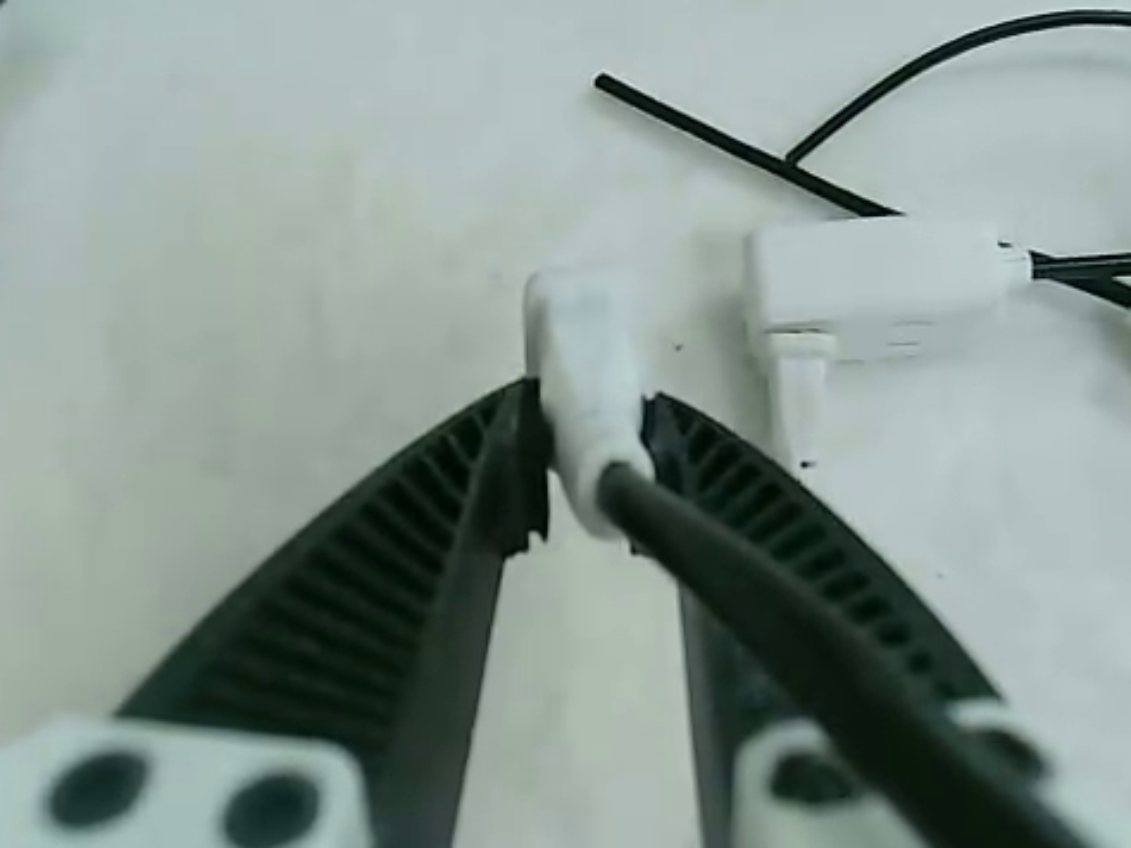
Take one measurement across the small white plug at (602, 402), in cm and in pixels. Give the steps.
Real span ≈ 1.2 cm
Edges: (545, 408), (642, 399)
Span in the image = sqrt((642 - 545)^2 + (408 - 399)^2) = 97 px
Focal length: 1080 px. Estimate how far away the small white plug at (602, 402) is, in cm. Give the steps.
Depth = focal length * real span / span in the image = 1080 * 1.2 / 97 = 13.4 cm
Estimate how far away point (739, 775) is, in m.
0.08
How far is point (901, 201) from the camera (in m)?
0.25
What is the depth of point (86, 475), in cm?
23.0
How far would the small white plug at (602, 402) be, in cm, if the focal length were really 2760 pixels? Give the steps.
Depth = focal length * real span / span in the image = 2760 * 1.2 / 97 = 34.1 cm
